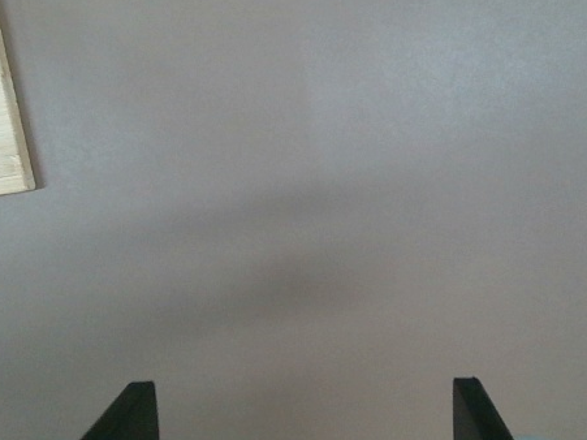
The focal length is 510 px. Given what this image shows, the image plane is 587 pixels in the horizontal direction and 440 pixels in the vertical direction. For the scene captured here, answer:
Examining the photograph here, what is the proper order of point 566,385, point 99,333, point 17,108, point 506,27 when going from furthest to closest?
point 99,333 > point 17,108 > point 566,385 > point 506,27

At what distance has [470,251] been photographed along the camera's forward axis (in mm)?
537

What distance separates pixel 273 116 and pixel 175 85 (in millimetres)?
114

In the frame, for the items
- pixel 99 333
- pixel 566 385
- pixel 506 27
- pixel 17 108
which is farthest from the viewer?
pixel 99 333

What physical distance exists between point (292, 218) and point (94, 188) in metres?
0.229

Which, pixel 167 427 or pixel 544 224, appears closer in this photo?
pixel 544 224

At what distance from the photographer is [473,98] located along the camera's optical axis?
20.05 inches

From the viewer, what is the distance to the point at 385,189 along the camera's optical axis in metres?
0.540

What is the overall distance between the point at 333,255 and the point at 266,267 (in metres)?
0.078

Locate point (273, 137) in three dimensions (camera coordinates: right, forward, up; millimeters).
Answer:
(-20, 550, 90)

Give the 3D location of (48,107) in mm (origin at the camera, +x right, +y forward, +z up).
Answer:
(-272, 583, 126)

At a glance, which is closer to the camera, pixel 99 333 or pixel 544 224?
pixel 544 224

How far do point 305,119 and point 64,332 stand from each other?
15.15 inches

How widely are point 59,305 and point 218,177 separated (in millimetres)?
250

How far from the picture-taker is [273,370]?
1.959ft

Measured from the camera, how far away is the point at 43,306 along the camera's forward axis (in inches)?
24.73

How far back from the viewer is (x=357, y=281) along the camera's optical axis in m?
0.563

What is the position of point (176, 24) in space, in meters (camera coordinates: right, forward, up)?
(-0.125, 0.545, 0.210)

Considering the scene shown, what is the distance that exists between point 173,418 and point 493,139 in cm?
49.4

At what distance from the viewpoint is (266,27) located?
0.531 meters

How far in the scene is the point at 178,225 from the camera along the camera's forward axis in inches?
23.00

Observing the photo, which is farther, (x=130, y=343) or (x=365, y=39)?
(x=130, y=343)

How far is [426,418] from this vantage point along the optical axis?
0.578 metres
